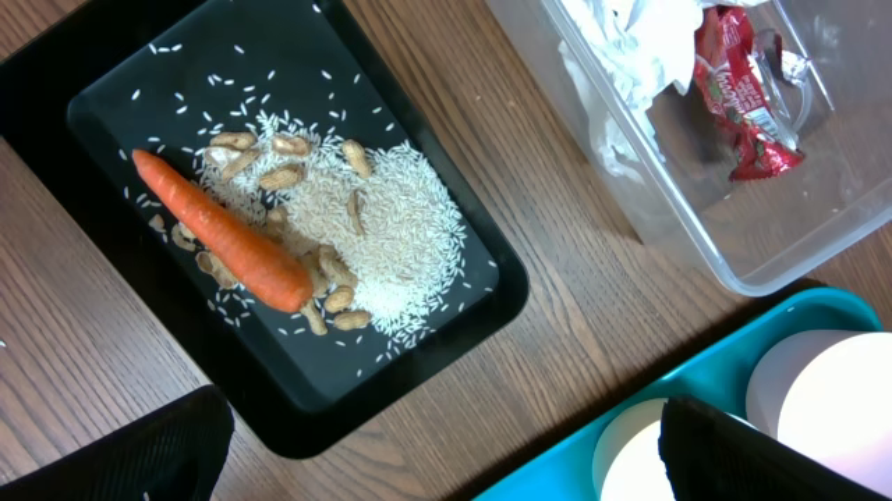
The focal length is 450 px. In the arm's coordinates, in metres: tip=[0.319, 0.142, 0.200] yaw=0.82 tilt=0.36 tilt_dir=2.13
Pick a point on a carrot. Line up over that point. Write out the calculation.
Carrot: pixel (271, 273)
Where the gripper would land: (417, 270)
Error right in the image ≈ -0.086 m
Error up in the image ≈ 0.002 m
Image right, in the arm's axes = (cos(yaw), sin(yaw)) = (cos(0.82), sin(0.82)) = (0.682, 0.731)
Image up, in the arm's axes = (-sin(yaw), cos(yaw)) = (-0.731, 0.682)
Move = error right * image right + error up * image up = -0.086 * (0.682, 0.731) + 0.002 * (-0.731, 0.682) = (-0.060, -0.062) m
Target = tip + move = (0.319, 0.142) + (-0.060, -0.062) = (0.259, 0.080) m
Distance to move = sqrt((-0.060)^2 + (-0.062)^2) = 0.086 m
Already lined up (within 0.02 m)? 0.086 >= 0.02, so no
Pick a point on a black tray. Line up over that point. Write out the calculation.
Black tray: pixel (66, 63)
Where the gripper would land: (417, 270)
Error right in the image ≈ -0.198 m
Error up in the image ≈ 0.121 m
Image right, in the arm's axes = (cos(yaw), sin(yaw)) = (cos(0.82), sin(0.82)) = (0.682, 0.731)
Image up, in the arm's axes = (-sin(yaw), cos(yaw)) = (-0.731, 0.682)
Move = error right * image right + error up * image up = -0.198 * (0.682, 0.731) + 0.121 * (-0.731, 0.682) = (-0.223, -0.062) m
Target = tip + move = (0.319, 0.142) + (-0.223, -0.062) = (0.096, 0.080) m
Distance to move = sqrt((-0.223)^2 + (-0.062)^2) = 0.231 m
Already lined up (within 0.02 m)? 0.231 >= 0.02, so no
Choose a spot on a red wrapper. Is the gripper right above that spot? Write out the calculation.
Red wrapper: pixel (726, 75)
Where the gripper would land: (417, 270)
Error right in the image ≈ 0.173 m
Error up in the image ≈ 0.116 m
Image right, in the arm's axes = (cos(yaw), sin(yaw)) = (cos(0.82), sin(0.82)) = (0.682, 0.731)
Image up, in the arm's axes = (-sin(yaw), cos(yaw)) = (-0.731, 0.682)
Move = error right * image right + error up * image up = 0.173 * (0.682, 0.731) + 0.116 * (-0.731, 0.682) = (0.033, 0.206) m
Target = tip + move = (0.319, 0.142) + (0.033, 0.206) = (0.352, 0.348) m
Distance to move = sqrt(0.033^2 + 0.206^2) = 0.209 m
Lined up (within 0.02 m)? 0.209 >= 0.02, so no
